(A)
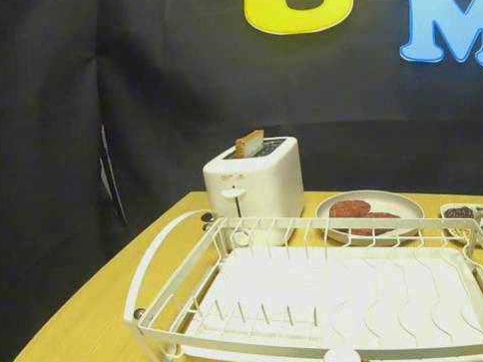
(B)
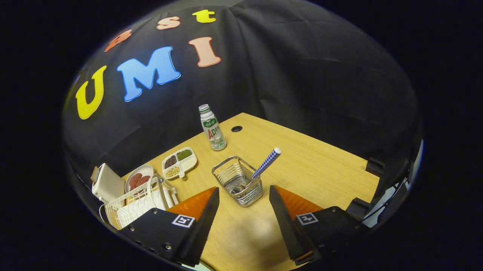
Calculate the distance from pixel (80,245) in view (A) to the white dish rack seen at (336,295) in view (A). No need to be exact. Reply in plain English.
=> About 74 cm.
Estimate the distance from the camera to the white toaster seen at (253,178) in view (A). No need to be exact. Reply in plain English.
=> The depth is 47 cm.
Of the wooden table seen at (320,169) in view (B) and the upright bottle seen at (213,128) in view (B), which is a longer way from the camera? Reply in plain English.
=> The upright bottle is more distant.
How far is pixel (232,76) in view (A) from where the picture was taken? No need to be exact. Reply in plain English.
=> 80 cm or so.
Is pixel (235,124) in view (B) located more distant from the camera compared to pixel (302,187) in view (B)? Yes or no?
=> Yes.
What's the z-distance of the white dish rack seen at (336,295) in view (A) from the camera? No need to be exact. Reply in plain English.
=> The camera is 35 cm from the white dish rack seen at (336,295) in view (A).
